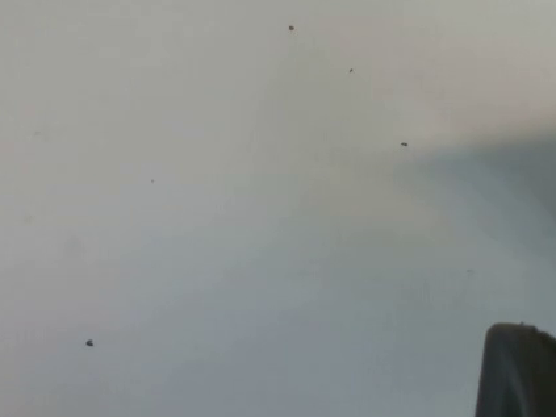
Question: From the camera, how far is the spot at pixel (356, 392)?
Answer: Maybe 252 millimeters.

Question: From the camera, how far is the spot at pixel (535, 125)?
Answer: Maybe 337 millimeters.

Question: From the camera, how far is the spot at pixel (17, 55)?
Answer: Maybe 425 millimeters.

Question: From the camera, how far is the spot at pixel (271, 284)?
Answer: Maybe 287 millimeters.

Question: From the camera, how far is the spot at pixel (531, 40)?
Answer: Maybe 382 millimeters.

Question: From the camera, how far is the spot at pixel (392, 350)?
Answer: Maybe 262 millimeters.

